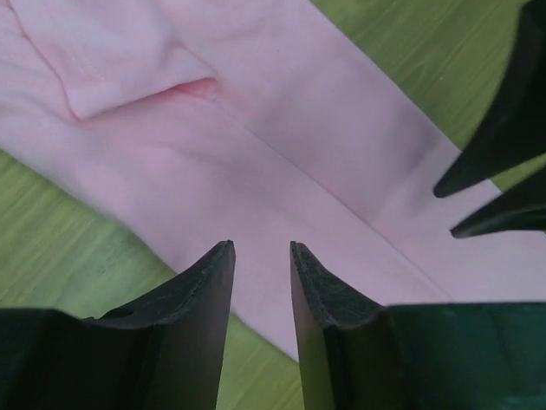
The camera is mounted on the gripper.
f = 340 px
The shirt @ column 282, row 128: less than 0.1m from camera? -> no
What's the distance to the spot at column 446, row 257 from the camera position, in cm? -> 28.1cm
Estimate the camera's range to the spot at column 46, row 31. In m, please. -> 0.193m
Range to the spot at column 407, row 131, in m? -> 0.270m
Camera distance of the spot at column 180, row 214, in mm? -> 226mm
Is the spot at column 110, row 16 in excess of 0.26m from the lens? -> no
